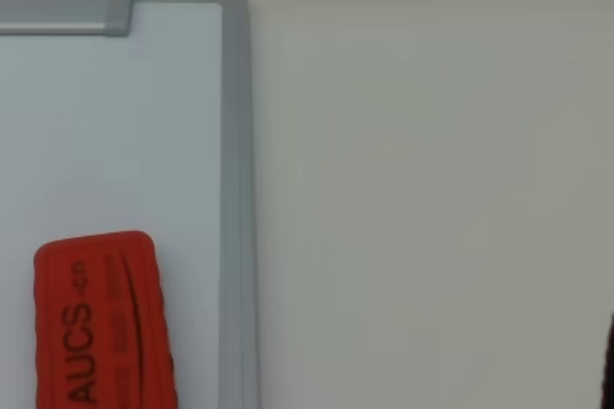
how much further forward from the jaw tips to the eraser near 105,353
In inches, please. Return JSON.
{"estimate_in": 8.6}
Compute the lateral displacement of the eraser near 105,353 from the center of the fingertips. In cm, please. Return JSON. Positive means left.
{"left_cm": 5.2}
